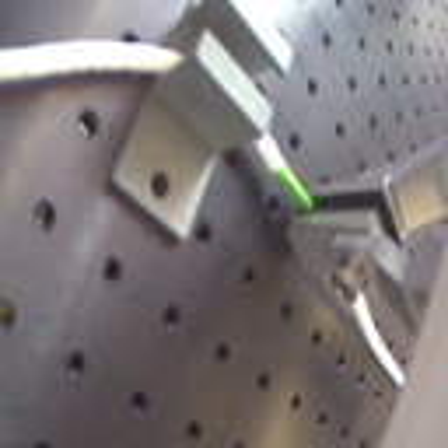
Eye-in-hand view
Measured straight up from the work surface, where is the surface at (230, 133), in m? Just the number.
0.017

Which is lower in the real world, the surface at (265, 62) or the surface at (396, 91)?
surface at (396, 91)

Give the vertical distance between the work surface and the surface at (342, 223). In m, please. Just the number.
0.038

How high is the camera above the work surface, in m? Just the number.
0.108

